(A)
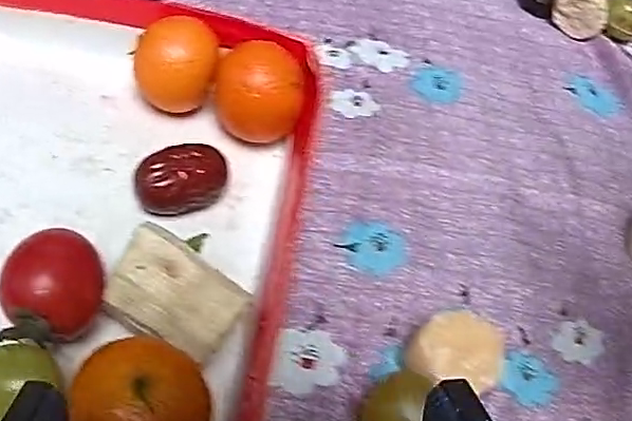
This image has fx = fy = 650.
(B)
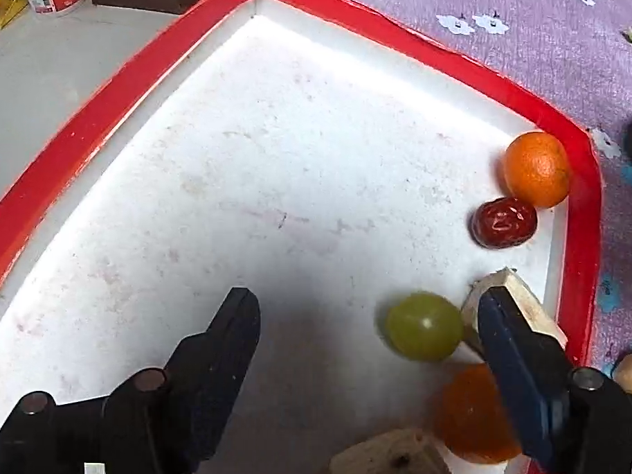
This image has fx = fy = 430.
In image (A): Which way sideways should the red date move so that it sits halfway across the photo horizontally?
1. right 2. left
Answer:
1
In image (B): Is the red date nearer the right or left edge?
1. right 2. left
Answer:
1
